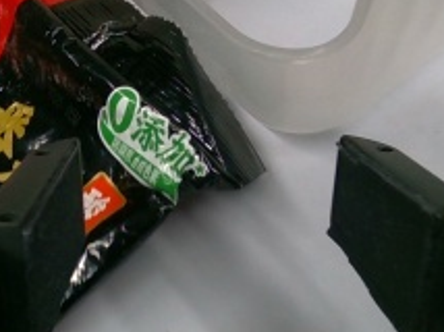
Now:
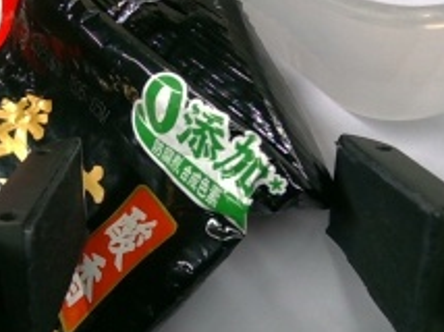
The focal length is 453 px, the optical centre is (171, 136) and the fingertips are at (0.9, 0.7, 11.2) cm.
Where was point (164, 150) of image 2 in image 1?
[120, 145]
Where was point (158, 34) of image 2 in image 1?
[122, 59]
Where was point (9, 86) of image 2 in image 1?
[0, 95]
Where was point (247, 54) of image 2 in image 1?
[189, 77]
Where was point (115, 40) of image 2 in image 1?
[88, 62]
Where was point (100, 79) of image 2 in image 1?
[75, 92]
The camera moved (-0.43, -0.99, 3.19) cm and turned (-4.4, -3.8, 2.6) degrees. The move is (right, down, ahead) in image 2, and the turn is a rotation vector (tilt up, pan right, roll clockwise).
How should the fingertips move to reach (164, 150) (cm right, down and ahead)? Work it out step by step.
In image 1: (120, 145)
Lens distortion: small
Corrected for the turn = (120, 145) rotated by (4.4, 3.8, -2.6) degrees = (150, 112)
Parallax in y = 112 - 150 = -38 px
Pixels from centre = 112 - 136 = -24 px
Depth = (focal length * move down - pixels from centre * move ahead) / parallax = (453 * (-0.99) - (-24) * 3.19) / (-38) = (-448.47 - (-76.56)) / (-38) = -371.91 / (-38) = 9.8 cm
Right of the camera = (x - centre x) * depth / focal length = (164 - 171) * 9.8 / 453 = -0.2 cm
Down from the camera = (y - centre y) * depth / focal length = (150 - 136) * 9.8 / 453 = 0.3 cm
Offset = (right, down, depth) - fingertips = (-0.2, 0.3, 9.8) - (0.9, 0.7, 11.2) = (-1.1, -0.4, -1.4) cm
Between the fingers? yes
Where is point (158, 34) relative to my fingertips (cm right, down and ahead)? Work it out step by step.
In image 1: (122, 59)
Lens distortion: small
Corrected for the turn = (122, 59) rotated by (4.4, 3.8, -2.6) degrees = (147, 25)
Parallax in x = 147 - 158 = -11 px
Pixels from centre = 147 - 171 = -24 px
Depth = (focal length * move right - pixels from centre * move ahead) / parallax = (453 * (-0.43) - (-24) * 3.19) / (-11) = (-194.79 - (-76.56)) / (-11) = -118.23 / (-11) = 10.7 cm
Right of the camera = (x - centre x) * depth / focal length = (158 - 171) * 10.7 / 453 = -0.3 cm
Down from the camera = (y - centre y) * depth / focal length = (34 - 136) * 10.7 / 453 = -2.4 cm
Offset = (right, down, depth) - fingertips = (-0.3, -2.4, 10.7) - (0.9, 0.7, 11.2) = (-1.2, -3.1, -0.5) cm
Between the fingers? no
